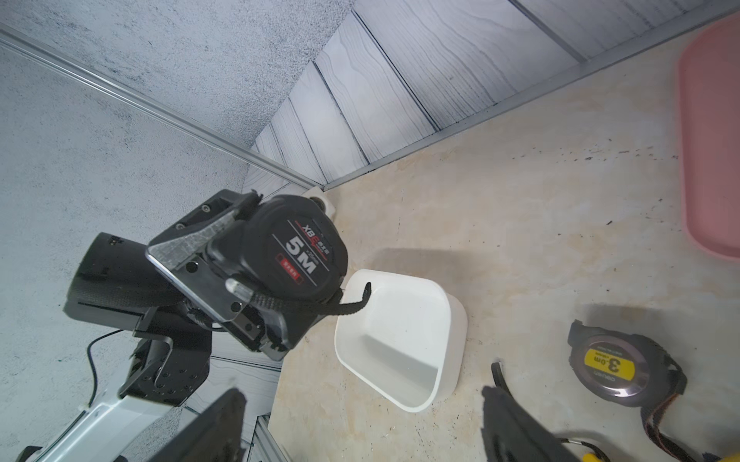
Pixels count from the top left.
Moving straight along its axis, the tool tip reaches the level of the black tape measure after 0.061 metres.
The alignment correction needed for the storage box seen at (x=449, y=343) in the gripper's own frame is 0.102 metres to the right and 0.158 metres down.
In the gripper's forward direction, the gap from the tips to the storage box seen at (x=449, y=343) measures 0.176 metres.
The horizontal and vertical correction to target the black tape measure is 0.038 metres to the left and 0.024 metres up.
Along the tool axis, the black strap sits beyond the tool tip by 0.051 metres.
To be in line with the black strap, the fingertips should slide 0.025 metres to the left.
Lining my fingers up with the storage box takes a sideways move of 0.102 metres to the right.
